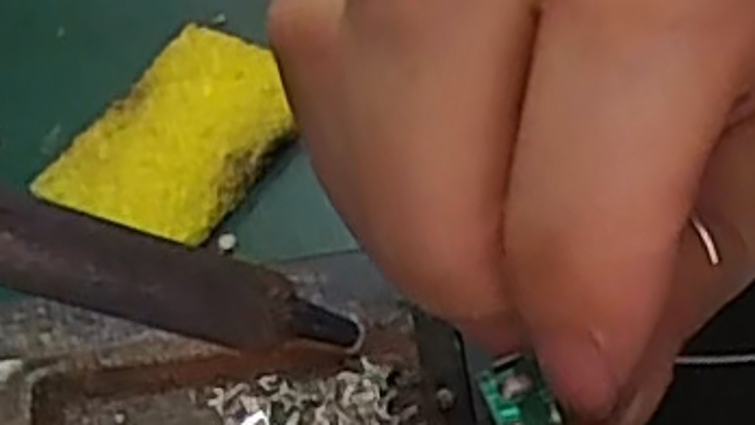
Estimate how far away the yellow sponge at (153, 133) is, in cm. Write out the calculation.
Opposite edges: (96, 218), (266, 48)
Actual span ≈ 5.1 cm
Span in pixels = √((266 − 96)² + (218 − 48)²) = 240 px
Focal length ≈ 1210 px
Depth = focal length × actual span ÷ span in pixels = 1210 × 5.1 ÷ 240 = 25.7 cm
